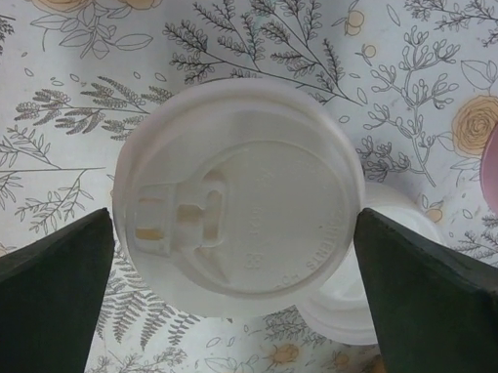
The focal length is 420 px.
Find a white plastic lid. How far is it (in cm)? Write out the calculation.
Pixel: (238, 183)
Edge pixels: (113, 198), (362, 198)
Span in pixels = 362 - 113 = 249 px
True span: about 8.4 cm
Distance = focal length * true span / span in pixels = 420 * 8.4 / 249 = 14.2 cm
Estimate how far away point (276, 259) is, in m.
0.146
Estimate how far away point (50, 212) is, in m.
0.262
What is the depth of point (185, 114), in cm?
13.1
